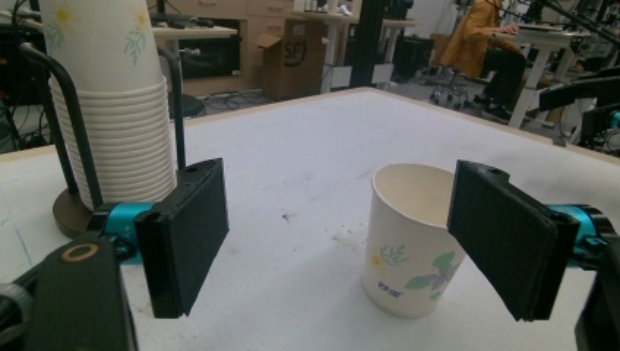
In this picture, how far from the camera is the single cup (meters)? No need to be exact. Answer "can't see it" if you can't see it. About 0.2 m
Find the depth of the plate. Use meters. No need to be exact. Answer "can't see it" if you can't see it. can't see it
depth of the spot at (388, 44)
Use meters. No need to be exact. About 2.8 m
Is the spot at (301, 117) farther from the camera than the spot at (111, 161), or is it the other way around? The spot at (301, 117)
